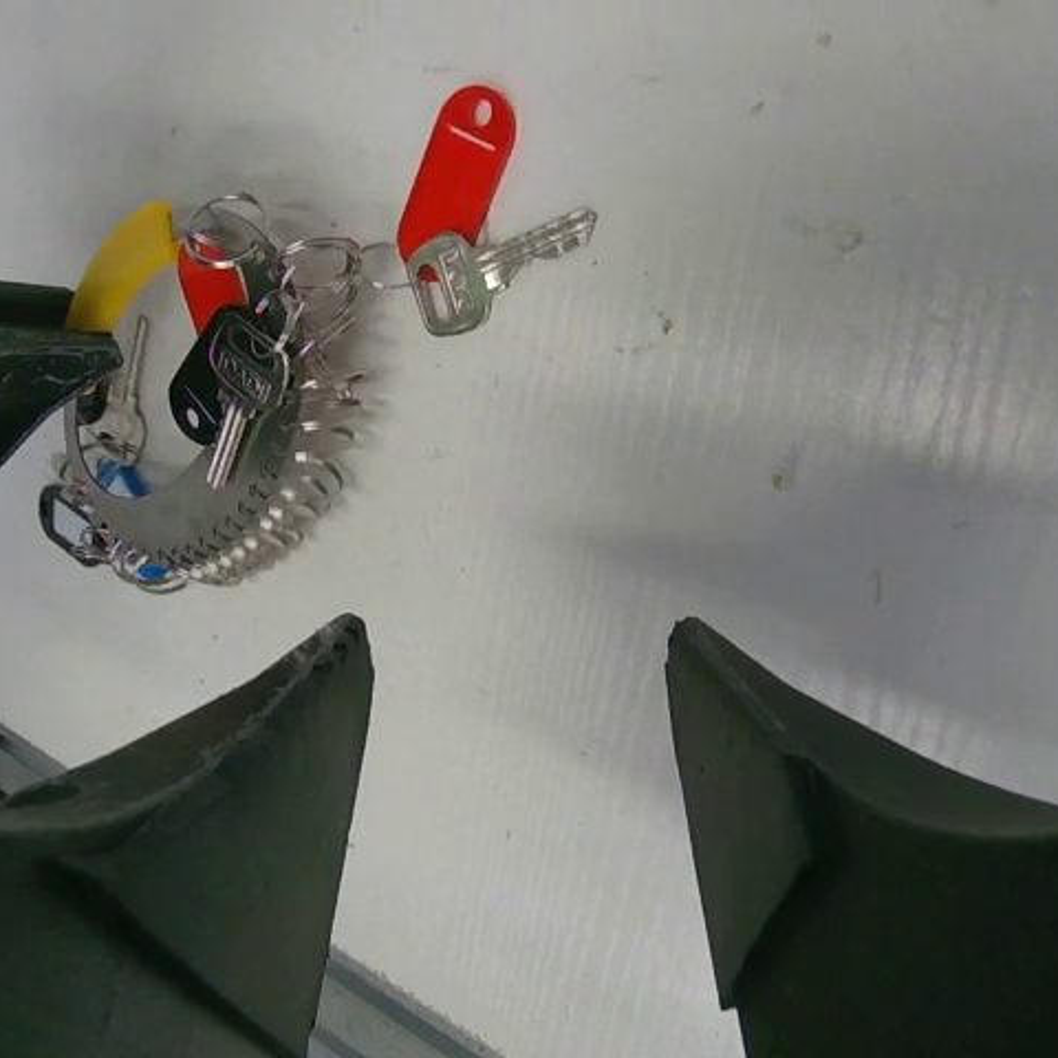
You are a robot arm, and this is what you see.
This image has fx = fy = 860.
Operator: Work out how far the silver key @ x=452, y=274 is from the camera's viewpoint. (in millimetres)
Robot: It's roughly 213 mm from the lens.
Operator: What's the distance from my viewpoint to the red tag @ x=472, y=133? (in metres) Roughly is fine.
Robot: The camera is 0.21 m from the red tag @ x=472, y=133.
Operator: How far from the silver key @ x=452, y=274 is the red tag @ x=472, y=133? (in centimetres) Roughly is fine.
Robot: Roughly 3 cm.
